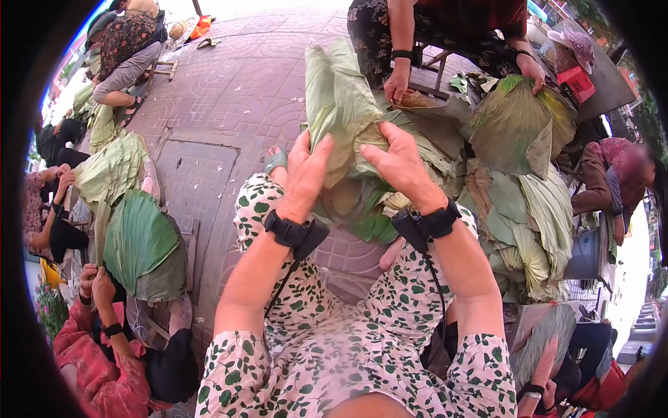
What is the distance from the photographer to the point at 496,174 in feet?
2.119

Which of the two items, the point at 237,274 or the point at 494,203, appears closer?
the point at 237,274

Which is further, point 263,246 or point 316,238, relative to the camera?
point 316,238

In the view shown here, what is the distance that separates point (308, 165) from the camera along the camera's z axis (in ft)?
0.903

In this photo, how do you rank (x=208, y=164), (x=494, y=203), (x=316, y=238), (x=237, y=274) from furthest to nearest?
(x=208, y=164), (x=494, y=203), (x=316, y=238), (x=237, y=274)

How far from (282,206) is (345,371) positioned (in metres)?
0.238

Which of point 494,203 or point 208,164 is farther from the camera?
point 208,164

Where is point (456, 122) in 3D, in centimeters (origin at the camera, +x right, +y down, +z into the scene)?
(37.9, -34.3, 64.4)

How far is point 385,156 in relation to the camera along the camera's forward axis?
0.850 ft

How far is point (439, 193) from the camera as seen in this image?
0.845 ft

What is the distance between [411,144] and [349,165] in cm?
10.2

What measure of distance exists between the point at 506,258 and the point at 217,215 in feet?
3.427

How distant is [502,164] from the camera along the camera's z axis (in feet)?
1.628

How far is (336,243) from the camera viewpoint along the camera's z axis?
708 millimetres

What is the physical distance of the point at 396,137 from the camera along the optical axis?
0.837 feet

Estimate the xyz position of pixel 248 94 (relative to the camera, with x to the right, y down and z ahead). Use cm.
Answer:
(-47.0, -57.8, 79.7)

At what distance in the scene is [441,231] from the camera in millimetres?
261

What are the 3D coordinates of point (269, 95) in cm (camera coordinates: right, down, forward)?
(-36.2, -55.7, 80.5)

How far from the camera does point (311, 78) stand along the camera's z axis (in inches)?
11.91

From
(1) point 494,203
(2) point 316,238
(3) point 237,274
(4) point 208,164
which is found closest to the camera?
(3) point 237,274

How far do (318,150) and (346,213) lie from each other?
0.348 feet

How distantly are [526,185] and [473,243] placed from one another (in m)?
0.556

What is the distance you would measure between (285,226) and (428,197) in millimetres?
188
